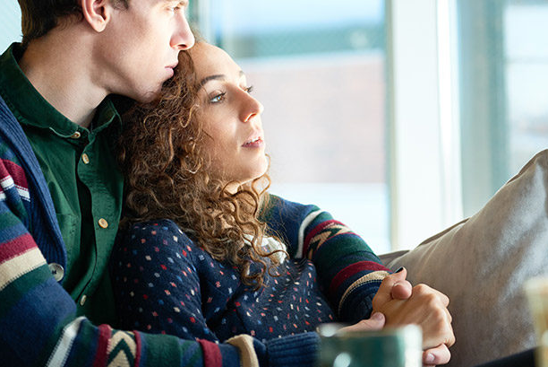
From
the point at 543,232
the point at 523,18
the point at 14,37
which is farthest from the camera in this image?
the point at 523,18

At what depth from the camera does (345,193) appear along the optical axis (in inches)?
120

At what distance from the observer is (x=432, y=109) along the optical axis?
9.27ft

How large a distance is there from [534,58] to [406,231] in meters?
0.79

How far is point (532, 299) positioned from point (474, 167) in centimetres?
226

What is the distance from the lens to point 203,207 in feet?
4.74

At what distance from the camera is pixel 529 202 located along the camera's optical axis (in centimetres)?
130

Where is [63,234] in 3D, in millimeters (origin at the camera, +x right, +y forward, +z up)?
(-361, 1252, -87)

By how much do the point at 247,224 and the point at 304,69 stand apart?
1.71m

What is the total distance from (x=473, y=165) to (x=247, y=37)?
1095 millimetres

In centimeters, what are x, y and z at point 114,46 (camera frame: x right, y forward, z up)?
(-30, 137, 26)

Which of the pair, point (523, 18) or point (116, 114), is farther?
point (523, 18)

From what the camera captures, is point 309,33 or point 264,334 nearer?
point 264,334

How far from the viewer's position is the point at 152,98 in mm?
1496

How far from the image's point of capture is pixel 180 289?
4.11 ft

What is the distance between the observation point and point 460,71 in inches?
112

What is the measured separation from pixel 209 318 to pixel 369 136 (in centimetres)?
178

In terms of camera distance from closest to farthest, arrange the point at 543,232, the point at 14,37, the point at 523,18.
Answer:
the point at 543,232 → the point at 14,37 → the point at 523,18

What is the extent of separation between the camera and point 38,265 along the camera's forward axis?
1061mm

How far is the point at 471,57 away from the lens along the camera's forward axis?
2.82 m

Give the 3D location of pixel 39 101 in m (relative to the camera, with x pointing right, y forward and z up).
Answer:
(-0.41, 1.28, 0.14)

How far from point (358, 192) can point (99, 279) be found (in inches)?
72.3

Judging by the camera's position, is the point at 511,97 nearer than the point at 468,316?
No
